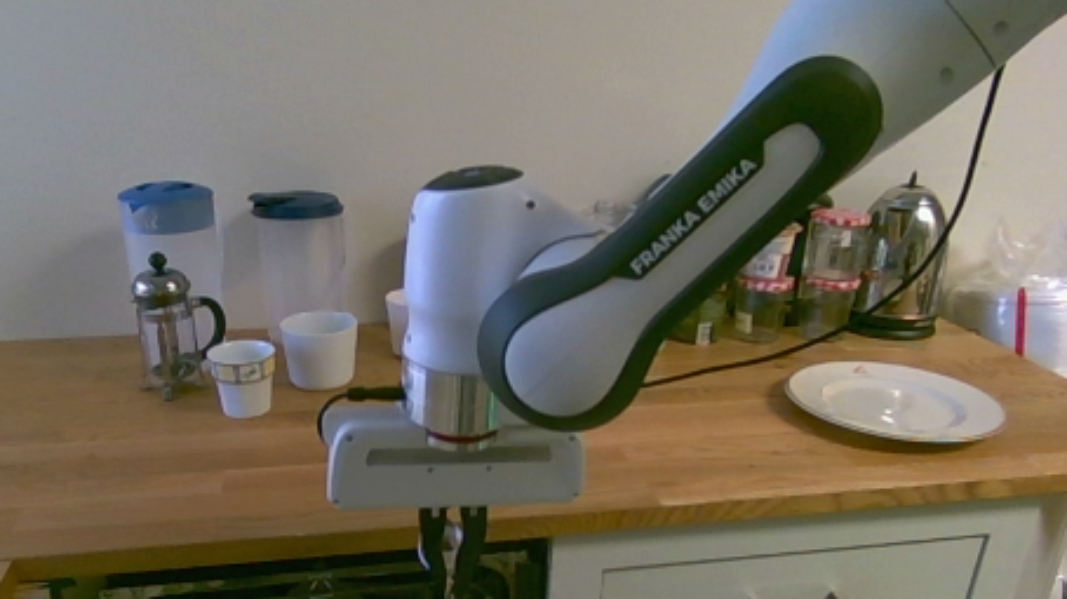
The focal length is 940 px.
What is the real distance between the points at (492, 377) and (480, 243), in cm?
10.4
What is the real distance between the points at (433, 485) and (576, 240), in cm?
22.1
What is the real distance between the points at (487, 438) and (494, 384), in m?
0.141
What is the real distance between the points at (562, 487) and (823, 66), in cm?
36.2
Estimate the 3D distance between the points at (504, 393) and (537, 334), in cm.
4.6
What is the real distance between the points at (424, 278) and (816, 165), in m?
0.257
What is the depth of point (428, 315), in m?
0.648
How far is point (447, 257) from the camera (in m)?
0.623
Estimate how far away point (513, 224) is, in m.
0.620
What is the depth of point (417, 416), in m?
0.689
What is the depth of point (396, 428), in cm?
70.2
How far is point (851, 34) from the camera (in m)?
0.481
